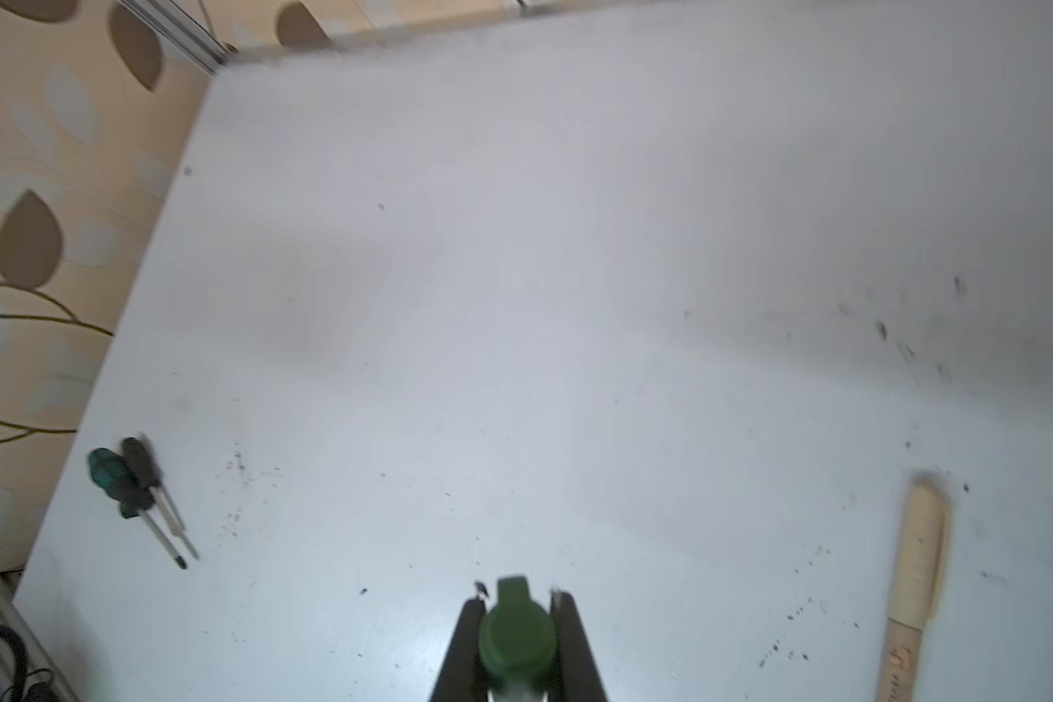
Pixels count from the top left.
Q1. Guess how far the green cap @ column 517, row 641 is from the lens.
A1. 6.8 cm

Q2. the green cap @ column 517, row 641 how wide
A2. 1.2 cm

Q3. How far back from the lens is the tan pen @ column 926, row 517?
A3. 19.8 cm

